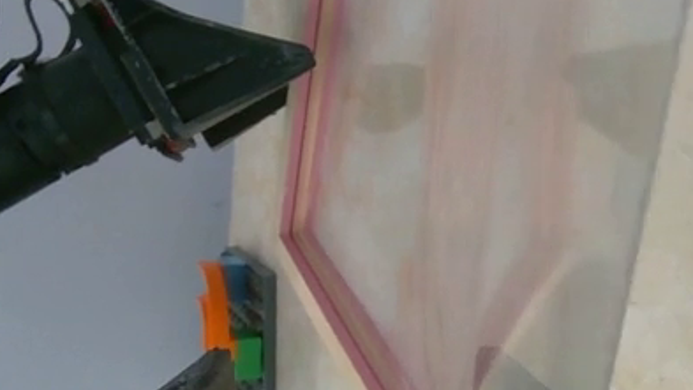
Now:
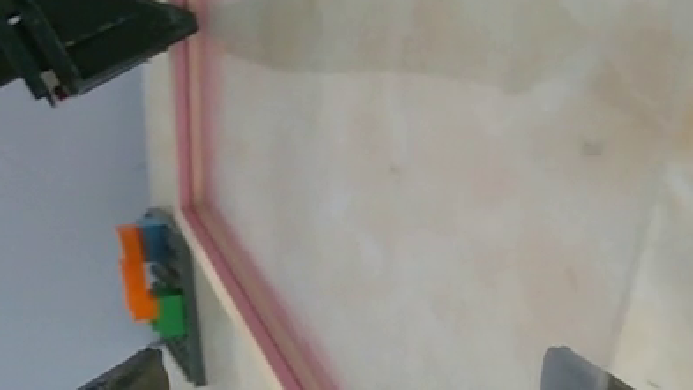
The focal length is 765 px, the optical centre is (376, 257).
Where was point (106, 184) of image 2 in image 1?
[183, 217]
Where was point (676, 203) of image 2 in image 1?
out of view
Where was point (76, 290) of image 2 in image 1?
[139, 321]
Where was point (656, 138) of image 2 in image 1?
out of view
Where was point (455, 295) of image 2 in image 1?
[651, 370]
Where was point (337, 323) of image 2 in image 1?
[471, 385]
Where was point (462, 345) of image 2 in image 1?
out of view
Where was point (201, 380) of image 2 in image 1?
out of view
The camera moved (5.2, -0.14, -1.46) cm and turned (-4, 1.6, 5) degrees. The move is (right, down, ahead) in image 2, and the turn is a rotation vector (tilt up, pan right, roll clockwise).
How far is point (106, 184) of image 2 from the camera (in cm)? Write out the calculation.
In image 1: (183, 217)
Lens distortion: small
With the camera's turn undone = (183, 217) rotated by (4, -1.6, -5) degrees = (154, 181)
Parallax in x = 154 - 106 = 48 px
Pixels from centre = 154 - 376 = -222 px
Depth = (focal length · move right - pixels from centre · move ahead) / parallax = (765 · 5.2 - (-222) · (-1.46)) / 48 = (3978 - 324.12) / 48 = 3653.88 / 48 = 76.1 cm
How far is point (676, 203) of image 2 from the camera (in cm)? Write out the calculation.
In image 1: out of view, so can't triangulate
Estimated depth ≈ 15.9 cm
